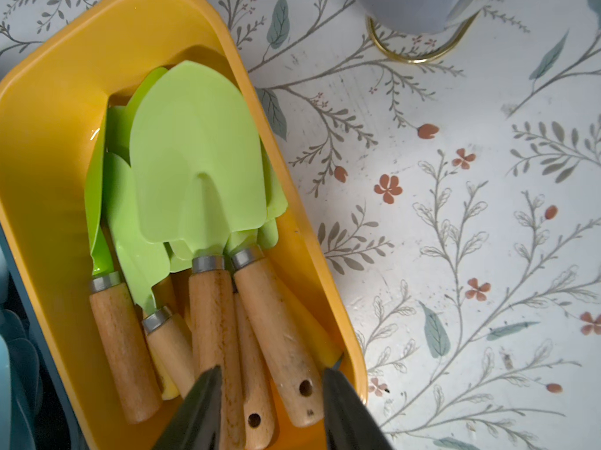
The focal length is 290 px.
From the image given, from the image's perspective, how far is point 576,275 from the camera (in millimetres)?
188

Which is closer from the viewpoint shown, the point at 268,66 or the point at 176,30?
the point at 176,30

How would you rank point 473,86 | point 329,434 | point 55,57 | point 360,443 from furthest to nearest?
point 473,86, point 55,57, point 329,434, point 360,443

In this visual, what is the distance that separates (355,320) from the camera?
0.205m

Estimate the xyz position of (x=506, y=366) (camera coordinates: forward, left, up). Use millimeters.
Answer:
(197, -127, -82)

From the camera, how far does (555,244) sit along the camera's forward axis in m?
0.188

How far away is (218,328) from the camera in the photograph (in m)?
0.146

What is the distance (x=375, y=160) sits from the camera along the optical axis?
7.69 inches

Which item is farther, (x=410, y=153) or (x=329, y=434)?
(x=410, y=153)

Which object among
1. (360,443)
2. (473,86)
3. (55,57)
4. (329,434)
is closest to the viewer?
(360,443)

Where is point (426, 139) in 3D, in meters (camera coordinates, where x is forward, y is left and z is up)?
(0.191, -0.077, 0.050)

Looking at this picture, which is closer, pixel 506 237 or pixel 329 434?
pixel 329 434

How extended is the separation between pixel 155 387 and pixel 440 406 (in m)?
0.182

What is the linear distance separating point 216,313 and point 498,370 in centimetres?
17.8

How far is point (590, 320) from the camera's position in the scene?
189 millimetres

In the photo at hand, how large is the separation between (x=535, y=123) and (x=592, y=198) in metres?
0.050

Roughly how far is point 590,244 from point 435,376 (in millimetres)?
115

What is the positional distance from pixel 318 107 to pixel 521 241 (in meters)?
0.146

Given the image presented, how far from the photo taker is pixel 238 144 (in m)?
0.154

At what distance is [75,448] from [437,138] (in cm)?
27.1

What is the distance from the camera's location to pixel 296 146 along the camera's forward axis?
0.656ft

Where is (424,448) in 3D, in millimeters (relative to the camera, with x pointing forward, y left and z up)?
(207, -81, -139)

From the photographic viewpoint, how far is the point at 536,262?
0.623ft
